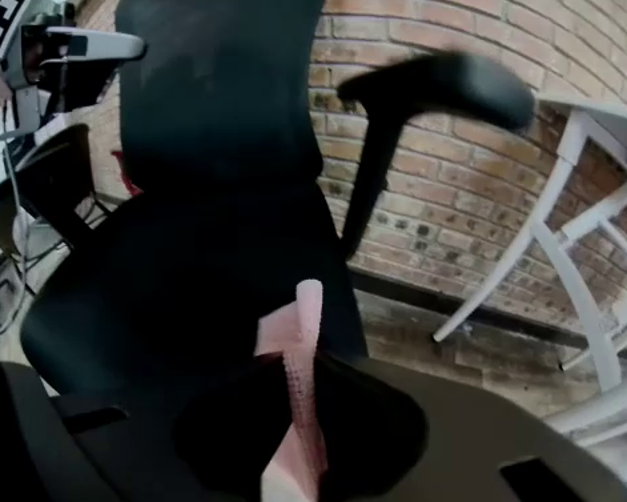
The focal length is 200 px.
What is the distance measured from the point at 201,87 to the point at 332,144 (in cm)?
36.7

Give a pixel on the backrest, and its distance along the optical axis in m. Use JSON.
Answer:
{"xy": [229, 81], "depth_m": 0.342}

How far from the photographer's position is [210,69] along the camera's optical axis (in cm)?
32.6

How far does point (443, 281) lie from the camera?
69.6cm

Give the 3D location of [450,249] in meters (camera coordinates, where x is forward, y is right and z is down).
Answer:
(0.610, 0.460, -0.003)

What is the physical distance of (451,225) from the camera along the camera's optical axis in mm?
560

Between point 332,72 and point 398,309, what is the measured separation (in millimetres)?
840

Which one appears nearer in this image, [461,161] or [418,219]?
[461,161]

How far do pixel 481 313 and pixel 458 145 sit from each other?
69.9cm

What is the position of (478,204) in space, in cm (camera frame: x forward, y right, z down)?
(48.9, 47.9, -13.3)

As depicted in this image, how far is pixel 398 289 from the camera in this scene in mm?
772

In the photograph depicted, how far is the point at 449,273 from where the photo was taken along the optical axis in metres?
0.668

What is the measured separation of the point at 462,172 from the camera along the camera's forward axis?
457 mm

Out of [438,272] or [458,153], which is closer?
[458,153]

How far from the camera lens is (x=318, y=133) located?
529 mm

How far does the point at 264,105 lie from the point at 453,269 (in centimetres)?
77.0

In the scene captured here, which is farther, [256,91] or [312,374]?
[256,91]

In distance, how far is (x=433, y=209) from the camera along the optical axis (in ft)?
1.815
